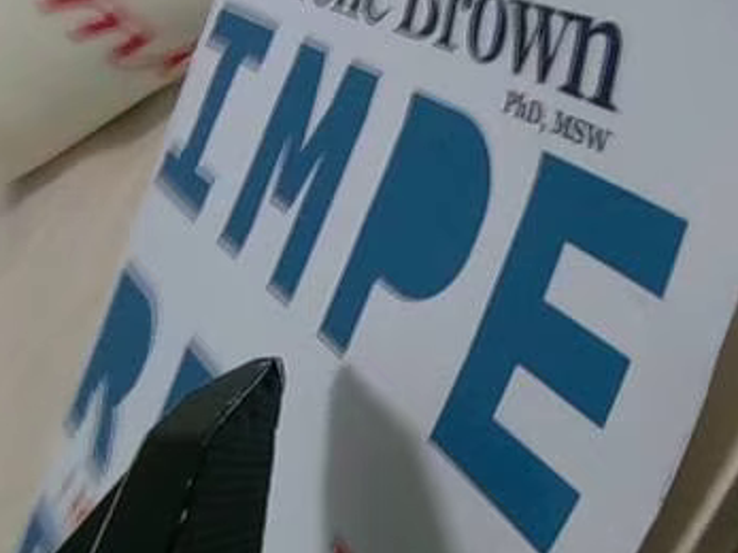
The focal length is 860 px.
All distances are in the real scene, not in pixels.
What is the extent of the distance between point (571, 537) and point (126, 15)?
18.3cm

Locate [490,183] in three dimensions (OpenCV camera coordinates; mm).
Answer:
(15, -12, 110)

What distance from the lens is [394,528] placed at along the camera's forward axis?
114 mm

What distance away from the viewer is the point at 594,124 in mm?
96

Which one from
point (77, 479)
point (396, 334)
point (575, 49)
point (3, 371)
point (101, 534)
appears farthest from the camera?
point (3, 371)

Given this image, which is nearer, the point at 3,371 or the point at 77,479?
the point at 77,479

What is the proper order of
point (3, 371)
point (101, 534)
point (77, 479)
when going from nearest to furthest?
point (101, 534)
point (77, 479)
point (3, 371)

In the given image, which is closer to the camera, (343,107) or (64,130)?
(343,107)

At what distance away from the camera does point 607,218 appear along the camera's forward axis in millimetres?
93

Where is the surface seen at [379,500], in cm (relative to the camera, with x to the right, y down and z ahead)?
(0.2, 3.0, 11.8)

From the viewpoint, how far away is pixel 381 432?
0.120 m

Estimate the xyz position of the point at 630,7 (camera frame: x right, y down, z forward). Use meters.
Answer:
(0.029, -0.030, 0.093)

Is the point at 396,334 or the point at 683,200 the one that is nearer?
the point at 683,200

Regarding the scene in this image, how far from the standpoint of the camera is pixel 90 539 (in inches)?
3.05

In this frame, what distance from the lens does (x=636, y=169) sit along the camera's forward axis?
0.090m

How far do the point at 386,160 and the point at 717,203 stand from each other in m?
0.059

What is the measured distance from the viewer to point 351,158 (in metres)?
0.137

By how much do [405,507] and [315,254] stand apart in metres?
0.046

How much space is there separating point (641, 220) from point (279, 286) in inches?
2.92

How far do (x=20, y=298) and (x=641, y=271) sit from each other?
235 mm

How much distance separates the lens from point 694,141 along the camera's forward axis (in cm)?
8.4

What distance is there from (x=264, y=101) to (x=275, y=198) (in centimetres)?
2.1

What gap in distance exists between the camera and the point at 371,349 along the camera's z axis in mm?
125
